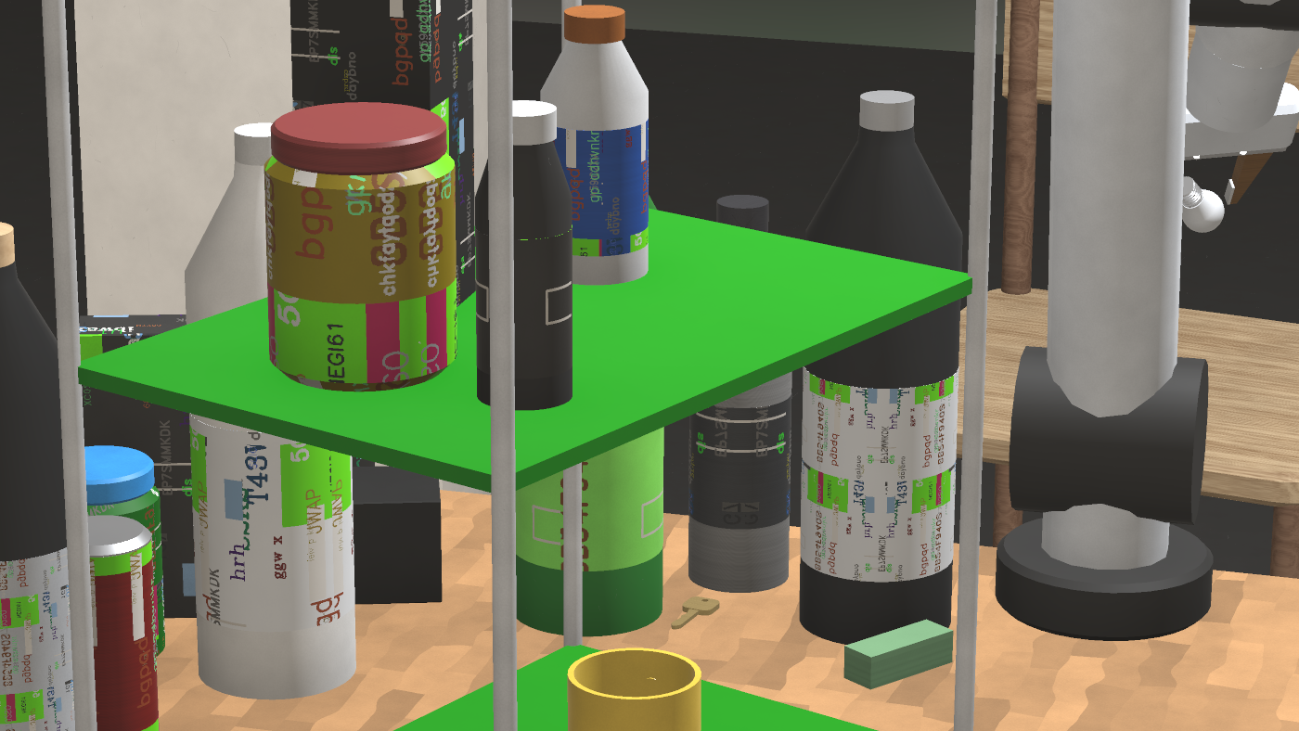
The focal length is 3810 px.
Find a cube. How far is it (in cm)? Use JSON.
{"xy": [396, 536], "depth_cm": 221.3}
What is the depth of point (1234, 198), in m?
2.708
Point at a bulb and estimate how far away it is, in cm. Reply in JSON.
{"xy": [1201, 207], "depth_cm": 270.1}
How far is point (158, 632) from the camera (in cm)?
213.0
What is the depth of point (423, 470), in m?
1.655
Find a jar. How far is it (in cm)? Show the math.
Pixel: (361, 246)
Endpoints: (358, 102), (362, 390)
Span in pixels = √((362 − 358)² + (390 − 102)²) = 288 px
True span ≈ 13.6 cm
Distance from the camera = focal length × true span / span in pixels = 3810 × 13.6 / 288 = 179.9 cm
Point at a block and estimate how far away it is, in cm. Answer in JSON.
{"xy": [898, 654], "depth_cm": 211.4}
